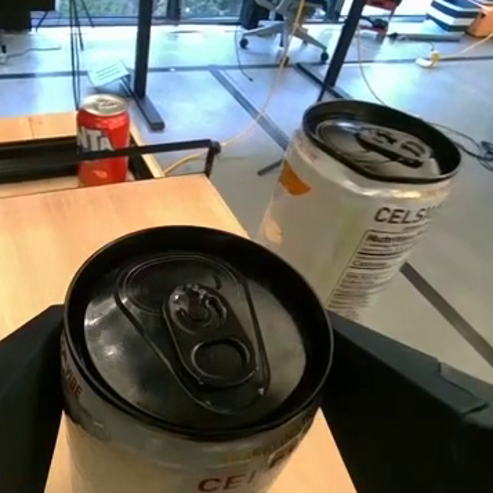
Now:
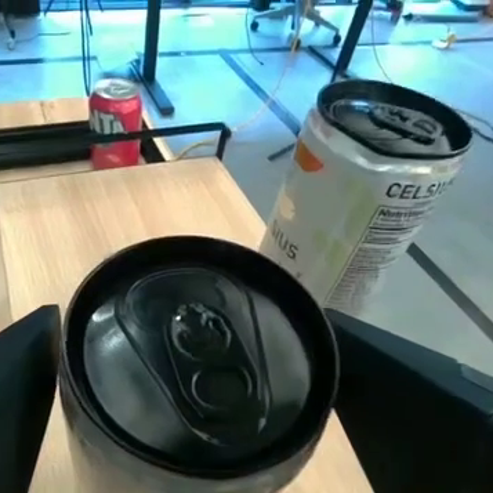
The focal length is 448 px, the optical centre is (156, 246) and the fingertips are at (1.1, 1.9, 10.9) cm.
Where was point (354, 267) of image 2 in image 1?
[342, 293]
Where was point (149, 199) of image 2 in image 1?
[137, 216]
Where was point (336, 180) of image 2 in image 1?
[323, 203]
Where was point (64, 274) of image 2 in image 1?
[46, 294]
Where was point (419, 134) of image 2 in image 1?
[407, 157]
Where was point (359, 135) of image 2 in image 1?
[345, 158]
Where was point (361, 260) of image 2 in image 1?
[349, 286]
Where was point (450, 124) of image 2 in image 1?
[439, 147]
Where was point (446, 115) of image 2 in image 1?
[434, 137]
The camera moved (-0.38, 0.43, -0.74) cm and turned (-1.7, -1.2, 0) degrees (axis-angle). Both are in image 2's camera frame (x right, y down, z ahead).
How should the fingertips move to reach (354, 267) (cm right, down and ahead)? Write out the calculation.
In image 1: (342, 293)
Lens distortion: small
Corrected for the turn = (342, 293) rotated by (1.7, 1.2, 0) degrees = (353, 280)
Shift in y = 280 - 267 = 13 px
Pixels from centre = 280 - 246 = 34 px
Depth = (focal length * move down - pixels from centre * move ahead) / shift = (448 * 0.43 - 34 * (-0.74)) / 13 = (192.64 - (-25.16)) / 13 = 217.8 / 13 = 16.8 cm
Right of the camera = (x - centre x) * depth / focal length = (354 - 156) * 16.8 / 448 = 7.4 cm
Down from the camera = (y - centre y) * depth / focal length = (267 - 246) * 16.8 / 448 = 0.8 cm
Offset = (right, down, depth) - fingertips = (7.4, 0.8, 16.8) - (1.1, 1.9, 10.9) = (6.3, -1.1, 5.9) cm
Would closing now pinch that exact spot? no
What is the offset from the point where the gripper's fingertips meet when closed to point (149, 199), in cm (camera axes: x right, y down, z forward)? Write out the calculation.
In image 1: (137, 216)
Lens distortion: small
Corrected for the turn = (137, 216) rotated by (1.7, 1.2, 0) degrees = (146, 203)
Shift in y = 203 - 199 = 4 px, too small to triangulate
Depth: about 35.9 cm
Right of the camera = (x - centre x) * depth / focal length = (149 - 156) * 35.9 / 448 = -0.6 cm
Down from the camera = (y - centre y) * depth / focal length = (199 - 246) * 35.9 / 448 = -3.8 cm
Offset = (right, down, depth) - fingertips = (-0.6, -3.8, 35.9) - (1.1, 1.9, 10.9) = (-1.7, -5.7, 25.0) cm
Would closing now pinch that exact spot? no
